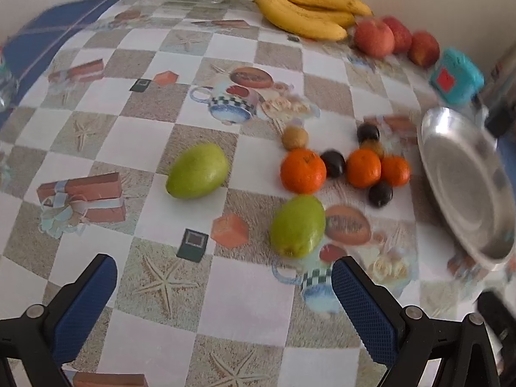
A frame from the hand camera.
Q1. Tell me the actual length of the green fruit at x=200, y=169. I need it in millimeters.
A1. 53 millimeters

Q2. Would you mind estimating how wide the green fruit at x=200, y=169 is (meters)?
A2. 0.038 meters

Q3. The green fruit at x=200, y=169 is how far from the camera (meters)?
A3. 0.194 meters

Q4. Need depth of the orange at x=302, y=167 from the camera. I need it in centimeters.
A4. 20.2 centimeters

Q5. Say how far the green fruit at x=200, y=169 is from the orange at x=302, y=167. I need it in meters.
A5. 0.082 meters

